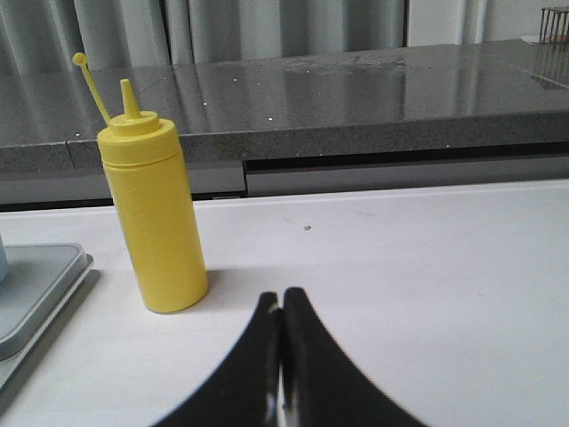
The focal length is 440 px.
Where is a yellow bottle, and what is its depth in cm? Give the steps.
Location: (139, 144)
Edges: (110, 186), (185, 165)
Size in pixels = √((185 - 110)² + (186 - 165)²) = 78 px
Physical size ≈ 6.1 cm
Depth = focal length × physical size / size in pixels = 440 × 6.1 / 78 = 34.4 cm
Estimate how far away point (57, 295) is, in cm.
39.1
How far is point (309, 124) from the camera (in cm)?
56.1
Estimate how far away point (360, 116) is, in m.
0.577
